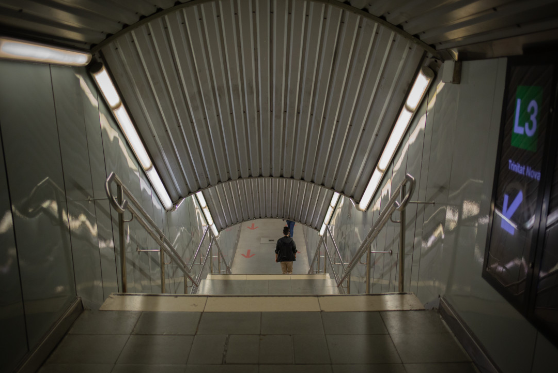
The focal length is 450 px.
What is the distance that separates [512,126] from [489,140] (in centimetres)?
31

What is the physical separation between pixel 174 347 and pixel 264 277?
5.57 metres

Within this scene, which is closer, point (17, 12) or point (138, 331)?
point (17, 12)

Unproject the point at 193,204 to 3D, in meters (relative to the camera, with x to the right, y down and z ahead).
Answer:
(-1.82, 0.38, 9.60)

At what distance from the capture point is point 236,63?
486 cm

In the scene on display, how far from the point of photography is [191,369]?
99.6 inches

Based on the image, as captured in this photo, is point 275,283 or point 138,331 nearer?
point 138,331

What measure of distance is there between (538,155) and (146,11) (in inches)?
116

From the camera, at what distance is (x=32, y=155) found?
2.53 meters

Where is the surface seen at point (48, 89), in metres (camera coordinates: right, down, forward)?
(-1.49, -0.63, 2.90)

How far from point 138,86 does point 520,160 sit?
384 cm

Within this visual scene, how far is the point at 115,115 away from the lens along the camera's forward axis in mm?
4563

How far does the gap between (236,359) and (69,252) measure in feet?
4.36

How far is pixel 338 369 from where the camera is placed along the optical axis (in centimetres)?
254

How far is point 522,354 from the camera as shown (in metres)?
2.03

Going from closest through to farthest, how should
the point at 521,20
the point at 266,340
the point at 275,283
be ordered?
1. the point at 521,20
2. the point at 266,340
3. the point at 275,283

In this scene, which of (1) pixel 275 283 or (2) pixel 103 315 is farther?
(1) pixel 275 283

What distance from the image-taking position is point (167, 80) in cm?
489

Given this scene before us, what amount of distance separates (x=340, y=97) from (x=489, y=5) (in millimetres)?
2998

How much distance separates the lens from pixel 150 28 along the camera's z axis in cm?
422

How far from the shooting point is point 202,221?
10.6 metres

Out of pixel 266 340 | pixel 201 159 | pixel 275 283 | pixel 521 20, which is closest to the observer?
pixel 521 20

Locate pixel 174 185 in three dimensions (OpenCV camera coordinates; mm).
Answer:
(-1580, -8, 6842)
